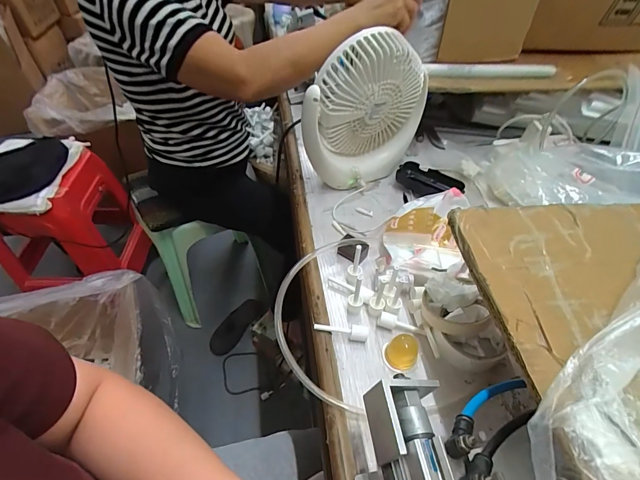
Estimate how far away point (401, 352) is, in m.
0.394
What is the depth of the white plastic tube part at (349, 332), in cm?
42.7
